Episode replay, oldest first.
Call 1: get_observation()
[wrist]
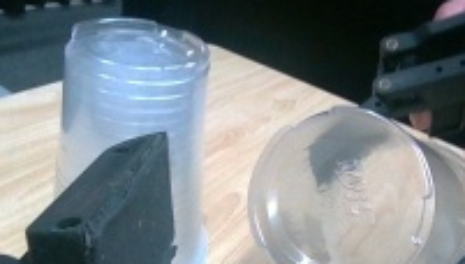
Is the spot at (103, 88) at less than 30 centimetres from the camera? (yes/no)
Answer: Yes
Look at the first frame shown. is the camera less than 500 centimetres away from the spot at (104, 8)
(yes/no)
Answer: Yes
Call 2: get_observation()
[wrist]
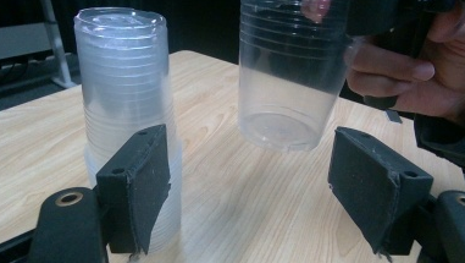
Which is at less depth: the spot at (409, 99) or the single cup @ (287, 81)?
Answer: The single cup @ (287, 81)
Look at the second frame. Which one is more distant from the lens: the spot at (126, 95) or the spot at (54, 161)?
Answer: The spot at (54, 161)
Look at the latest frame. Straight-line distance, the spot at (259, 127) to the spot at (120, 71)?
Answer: 8.2 centimetres
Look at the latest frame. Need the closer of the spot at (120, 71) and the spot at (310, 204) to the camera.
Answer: The spot at (120, 71)
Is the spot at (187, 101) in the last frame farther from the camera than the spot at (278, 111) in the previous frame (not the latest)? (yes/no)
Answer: No
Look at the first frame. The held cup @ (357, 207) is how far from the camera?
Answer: 12.4 centimetres
